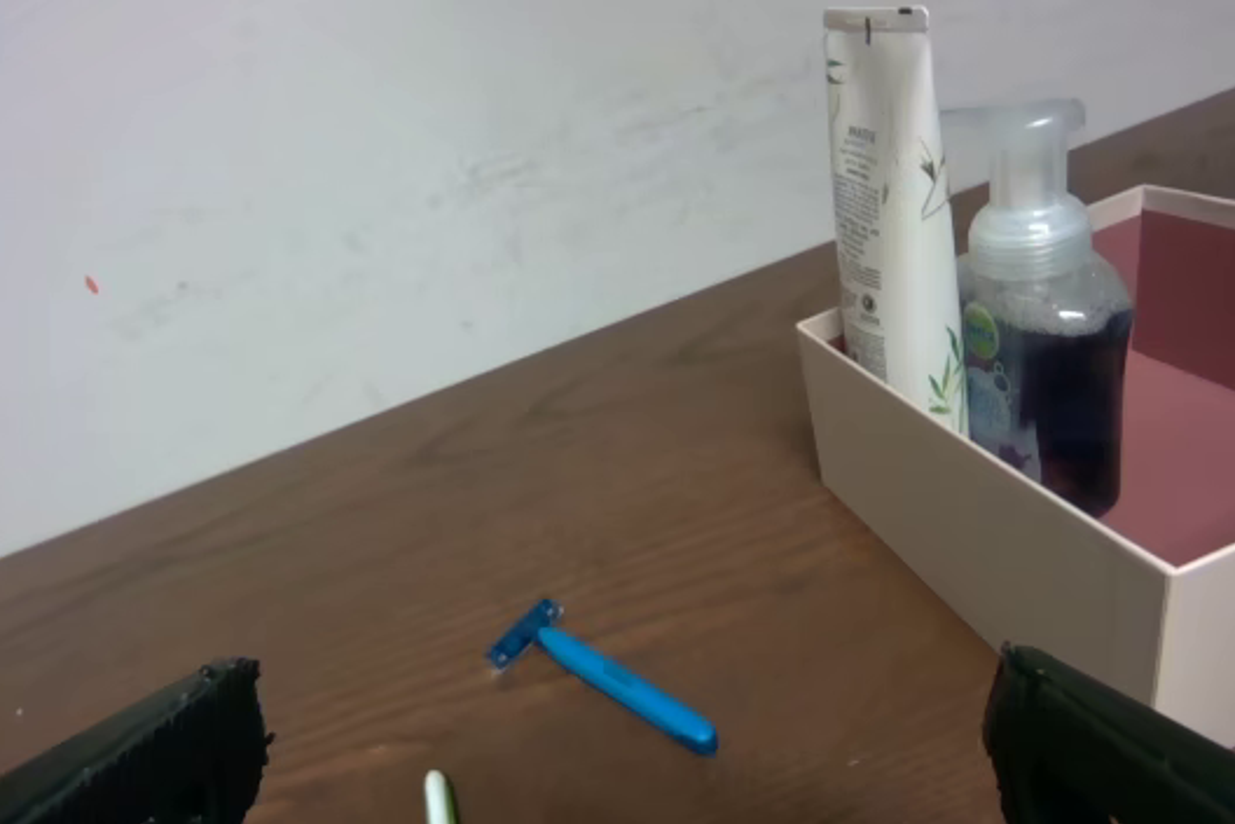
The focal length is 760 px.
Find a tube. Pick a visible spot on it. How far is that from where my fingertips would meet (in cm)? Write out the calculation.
Where the fingertips would meet: pixel (600, 691), depth ≈ 9.5 cm
Tube: pixel (897, 249), depth ≈ 29.1 cm
Ahead = object depth - fingertip depth = 29.1 - 9.5 = 19.6 cm
Right of the fingertips ≈ 11.2 cm
Down from the fingertips ≈ -10.0 cm
Straight-line distance = √(ahead² + right² + down²) = √(19.6² + 11.2² + (-10.0)²) = 24.7 cm
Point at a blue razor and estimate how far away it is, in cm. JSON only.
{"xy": [667, 715], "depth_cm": 28.3}
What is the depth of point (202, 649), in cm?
41.6
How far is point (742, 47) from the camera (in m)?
0.57
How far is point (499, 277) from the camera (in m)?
0.59
